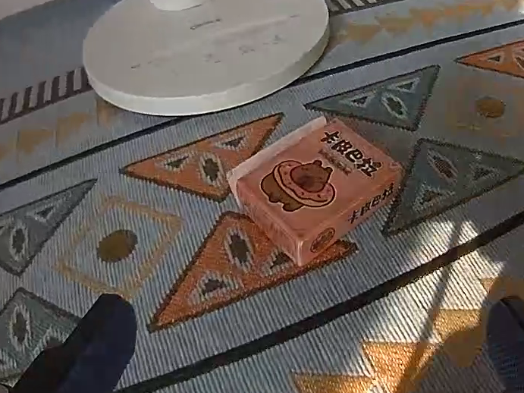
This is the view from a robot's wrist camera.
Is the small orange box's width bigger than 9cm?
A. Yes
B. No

B

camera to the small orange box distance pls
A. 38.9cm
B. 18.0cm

B

